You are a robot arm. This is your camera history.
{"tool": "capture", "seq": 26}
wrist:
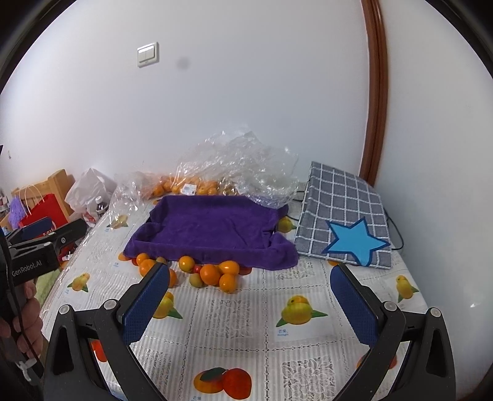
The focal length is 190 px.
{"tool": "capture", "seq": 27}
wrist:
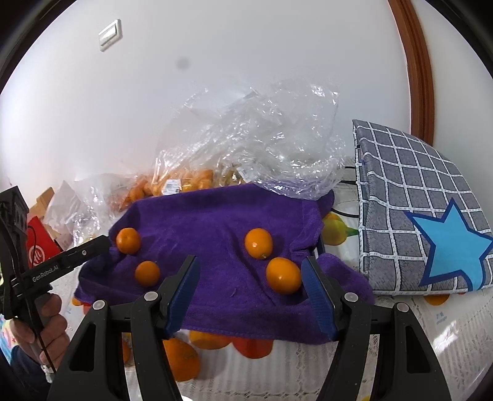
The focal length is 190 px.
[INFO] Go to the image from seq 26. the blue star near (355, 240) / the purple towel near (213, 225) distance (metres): 0.350
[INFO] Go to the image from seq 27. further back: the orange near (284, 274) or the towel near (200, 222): towel
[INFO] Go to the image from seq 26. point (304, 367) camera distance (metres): 0.195
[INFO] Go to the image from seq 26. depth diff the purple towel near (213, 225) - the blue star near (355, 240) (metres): 0.093
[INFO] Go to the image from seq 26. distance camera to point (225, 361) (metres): 0.211
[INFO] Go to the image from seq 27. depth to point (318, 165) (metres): 0.267
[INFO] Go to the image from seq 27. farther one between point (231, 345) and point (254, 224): point (254, 224)
